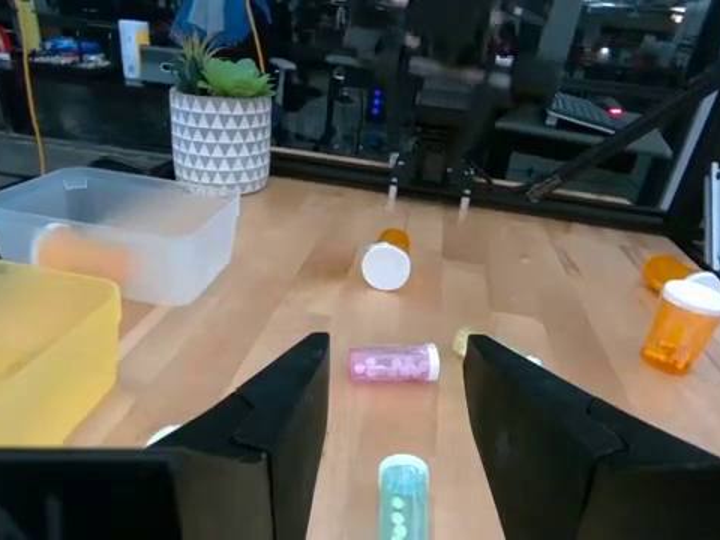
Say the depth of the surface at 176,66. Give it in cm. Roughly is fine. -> 62 centimeters
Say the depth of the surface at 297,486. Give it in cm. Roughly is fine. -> 8 centimeters
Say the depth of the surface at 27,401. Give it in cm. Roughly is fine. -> 23 centimeters
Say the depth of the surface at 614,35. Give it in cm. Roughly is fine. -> 294 centimeters
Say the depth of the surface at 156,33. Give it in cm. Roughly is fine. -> 202 centimeters
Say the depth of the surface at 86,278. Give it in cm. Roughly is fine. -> 30 centimeters
